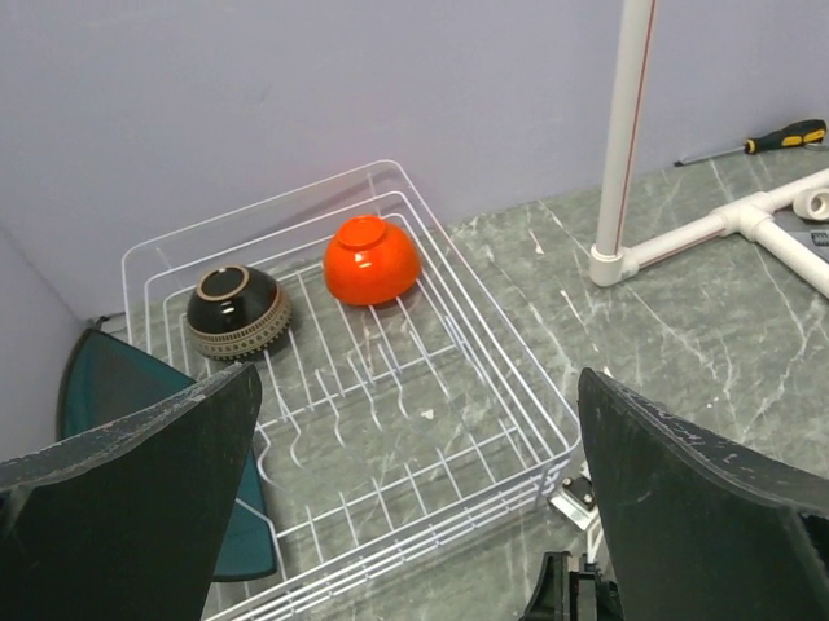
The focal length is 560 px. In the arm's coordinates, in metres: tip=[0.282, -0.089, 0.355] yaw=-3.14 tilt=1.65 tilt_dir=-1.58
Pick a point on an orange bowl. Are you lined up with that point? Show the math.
Orange bowl: pixel (371, 258)
Spot straight below the gripper: below the image
Offset right in the image ~ -0.098 m
Offset up in the image ~ 0.357 m
Image right, in the arm's axes = (cos(yaw), sin(yaw)) = (cos(-3.14), sin(-3.14)) = (-1.000, -0.002)
Image up, in the arm's axes = (-sin(yaw), cos(yaw)) = (0.002, -1.000)
Move = offset right * image right + offset up * image up = -0.098 * (-1.000, -0.002) + 0.357 * (0.002, -1.000) = (0.099, -0.357) m
Target = tip + move = (0.282, -0.089) + (0.099, -0.357) = (0.381, -0.446) m
Distance to move = sqrt(0.099**2 + (-0.357)**2) = 0.370 m
Lined up (within 0.02 m)? 0.370 >= 0.02, so no
